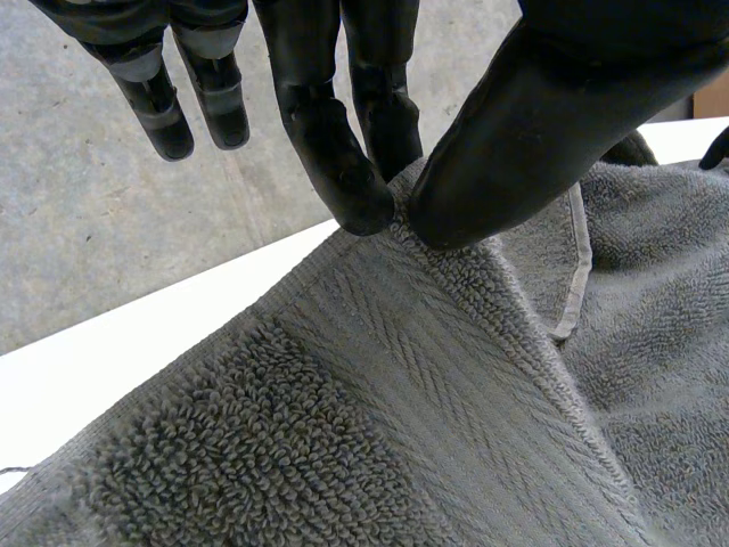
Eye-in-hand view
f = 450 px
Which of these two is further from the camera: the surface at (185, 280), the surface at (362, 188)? The surface at (185, 280)
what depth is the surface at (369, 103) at ~137 millimetres
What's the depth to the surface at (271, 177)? ~686 millimetres
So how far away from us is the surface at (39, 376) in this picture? ~446 millimetres
